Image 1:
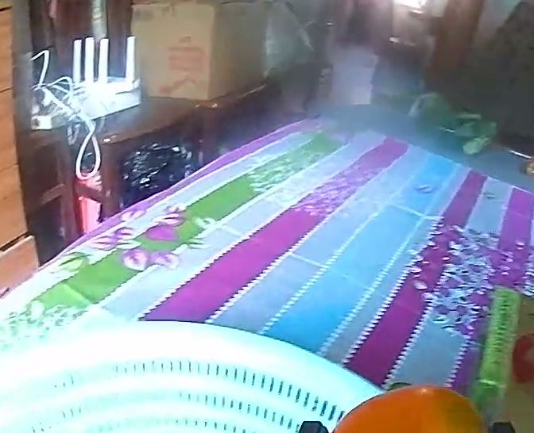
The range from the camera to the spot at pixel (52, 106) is 117.1 centimetres.
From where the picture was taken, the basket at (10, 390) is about 26.7 centimetres away.
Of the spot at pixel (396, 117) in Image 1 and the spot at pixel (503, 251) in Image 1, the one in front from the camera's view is the spot at pixel (503, 251) in Image 1.
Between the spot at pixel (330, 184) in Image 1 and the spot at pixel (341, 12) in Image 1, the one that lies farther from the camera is the spot at pixel (341, 12) in Image 1.
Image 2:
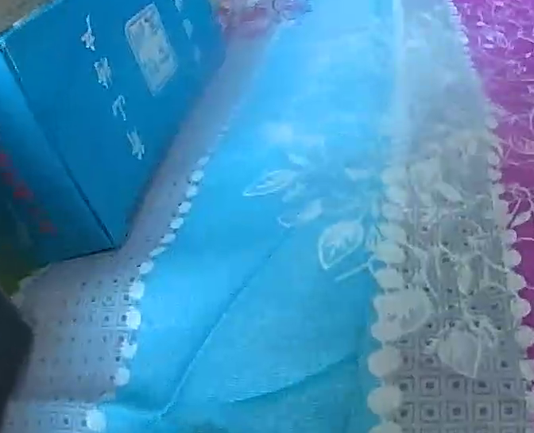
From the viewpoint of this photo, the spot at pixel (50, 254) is 17.0 centimetres away.
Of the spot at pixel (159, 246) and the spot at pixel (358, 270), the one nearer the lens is the spot at pixel (358, 270).
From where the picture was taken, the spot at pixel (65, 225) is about 16.1 centimetres away.
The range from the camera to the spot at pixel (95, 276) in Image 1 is 53.6 centimetres.
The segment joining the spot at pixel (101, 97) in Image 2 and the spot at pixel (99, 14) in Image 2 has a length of 3.4 centimetres.
